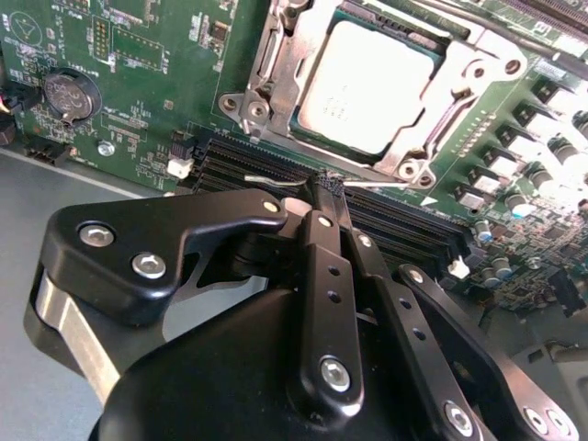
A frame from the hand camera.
the covered cpu depth from viewpoint: 5 inches
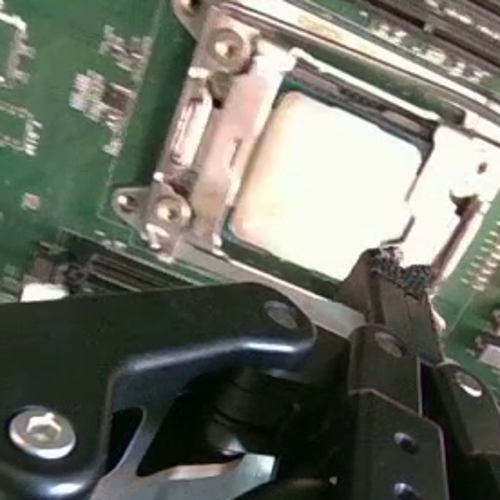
the cpu depth from viewpoint: 7 inches
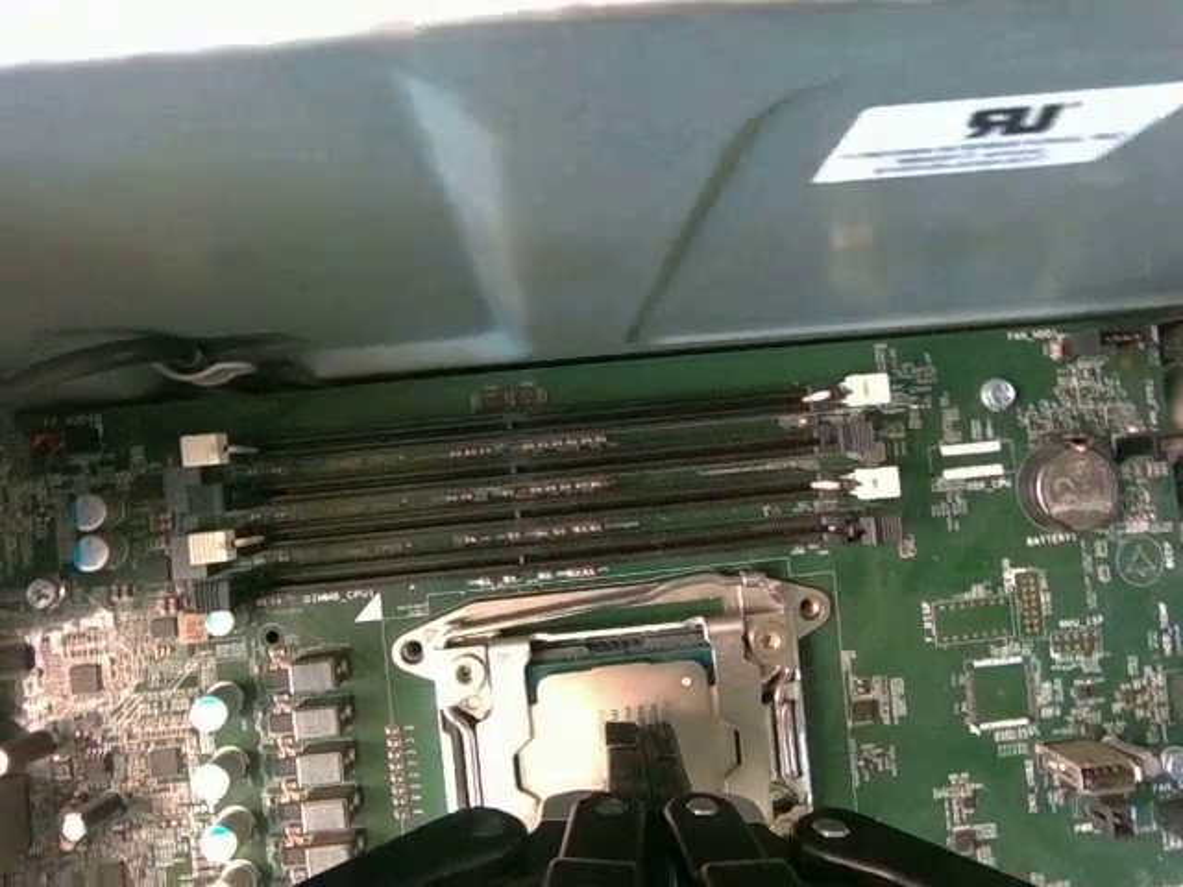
the coin cell battery depth from viewpoint: 7 inches
